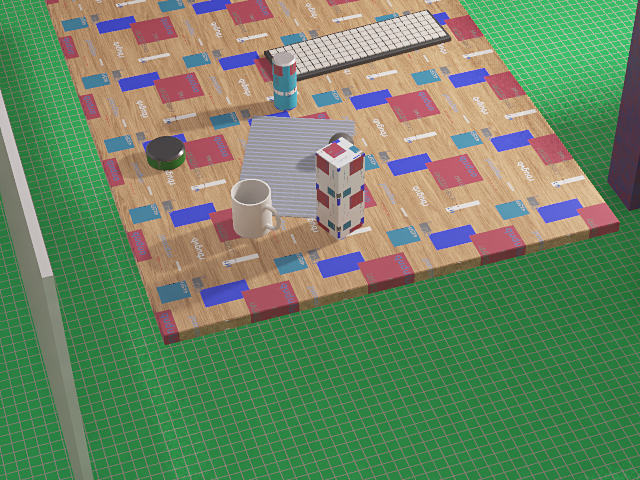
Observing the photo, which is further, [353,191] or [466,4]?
[466,4]

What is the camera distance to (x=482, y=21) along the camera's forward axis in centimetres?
513.1

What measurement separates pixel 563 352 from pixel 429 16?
1.07 metres

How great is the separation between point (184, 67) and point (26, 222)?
844 millimetres

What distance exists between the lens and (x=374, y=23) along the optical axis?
346.9 cm

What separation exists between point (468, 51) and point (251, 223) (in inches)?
32.10

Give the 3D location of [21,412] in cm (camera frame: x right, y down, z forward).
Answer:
(-80.4, 46.5, 383.2)

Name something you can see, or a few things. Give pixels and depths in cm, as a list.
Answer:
- mug (253, 209): 288.3 cm
- can (284, 81): 318.2 cm

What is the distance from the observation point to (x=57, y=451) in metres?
3.73

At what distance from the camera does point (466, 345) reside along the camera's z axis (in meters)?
3.99

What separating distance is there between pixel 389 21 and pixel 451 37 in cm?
16.0

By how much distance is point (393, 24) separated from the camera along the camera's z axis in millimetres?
3460

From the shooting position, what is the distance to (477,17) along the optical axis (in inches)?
202.73

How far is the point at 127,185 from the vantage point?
3.06 metres

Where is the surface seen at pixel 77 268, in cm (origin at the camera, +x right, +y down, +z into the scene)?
(-72.1, 8.5, 423.2)

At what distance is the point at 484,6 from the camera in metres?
5.20

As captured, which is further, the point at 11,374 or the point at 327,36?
the point at 11,374
